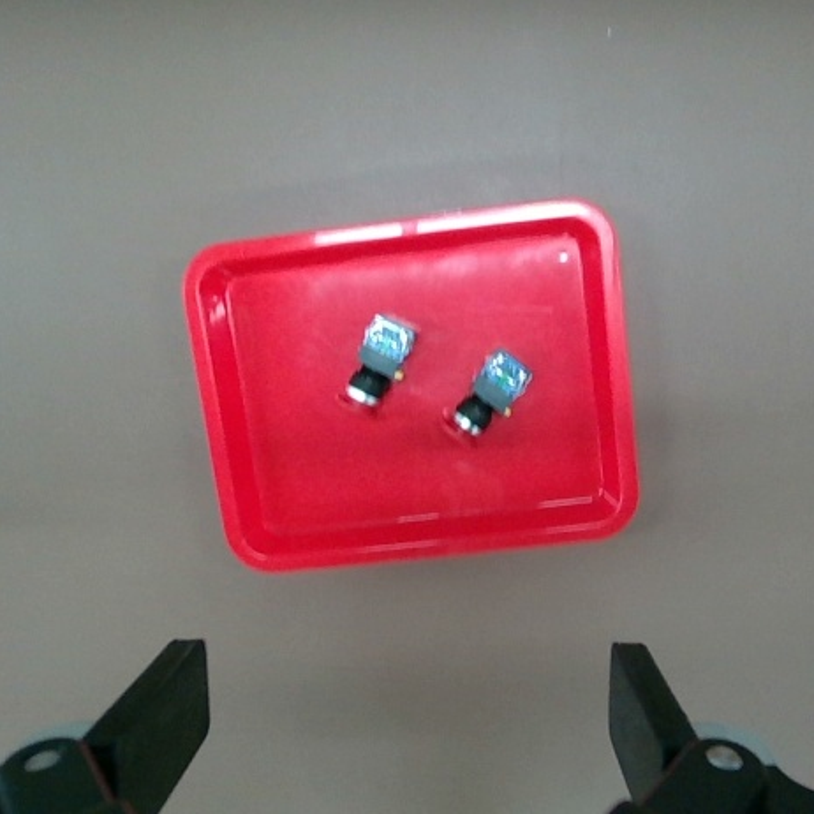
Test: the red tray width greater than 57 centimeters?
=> No
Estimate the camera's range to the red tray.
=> The red tray sits about 56.6 centimeters away.
